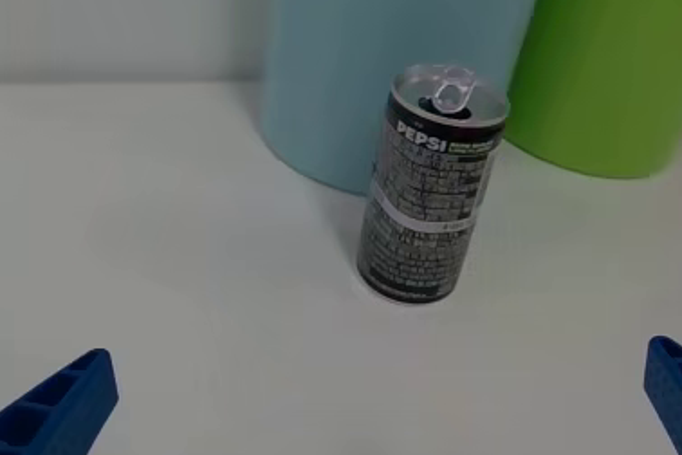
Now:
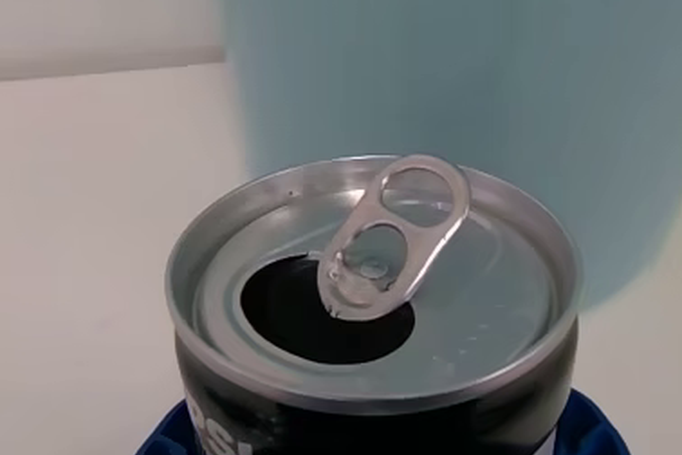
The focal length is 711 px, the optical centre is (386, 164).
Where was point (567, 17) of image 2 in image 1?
[452, 33]
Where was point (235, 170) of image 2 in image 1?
[252, 133]
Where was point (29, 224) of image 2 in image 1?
[140, 153]
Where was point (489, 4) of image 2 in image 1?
[424, 26]
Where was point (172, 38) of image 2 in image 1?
[196, 64]
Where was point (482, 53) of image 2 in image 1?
[419, 46]
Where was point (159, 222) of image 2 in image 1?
[218, 154]
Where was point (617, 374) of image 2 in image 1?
hidden
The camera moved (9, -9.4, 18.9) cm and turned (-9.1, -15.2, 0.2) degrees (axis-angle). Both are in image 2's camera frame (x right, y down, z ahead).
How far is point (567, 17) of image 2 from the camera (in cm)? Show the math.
Match in image 1: (452, 33)
Lens distortion: small
Without the rotation = (452, 33) rotated by (9.1, 15.2, -0.2) degrees = (659, -102)
Parallax in y = -102 - 17 = -119 px
Pixels from centre = -102 - 164 = -266 px
Depth = (focal length · move down - pixels from centre · move ahead) / parallax = (711 · (-9.4) - (-266) · 18.9) / (-119) = (-6683.4 - (-5027.4)) / (-119) = -1656 / (-119) = 13.9 cm
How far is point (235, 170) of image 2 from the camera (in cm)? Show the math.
Match in image 1: (252, 133)
Lens distortion: small
Without the rotation = (252, 133) rotated by (9.1, 15.2, -0.2) degrees = (442, 19)
Parallax in x = 442 - 235 = 207 px
Pixels from centre = 442 - 386 = 56 px
Depth = (focal length · move right - pixels from centre · move ahead) / parallax = (711 · 9 - 56 · 18.9) / 207 = (6399 - 1058.4) / 207 = 5340.6 / 207 = 25.8 cm
